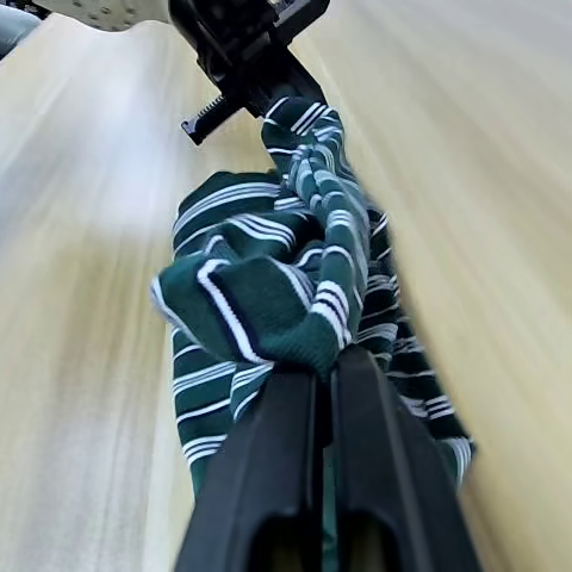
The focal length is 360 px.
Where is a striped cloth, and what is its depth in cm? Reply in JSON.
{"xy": [280, 274], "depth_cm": 9.5}
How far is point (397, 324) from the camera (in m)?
0.185
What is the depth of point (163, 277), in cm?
9.7
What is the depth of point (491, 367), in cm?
18.9
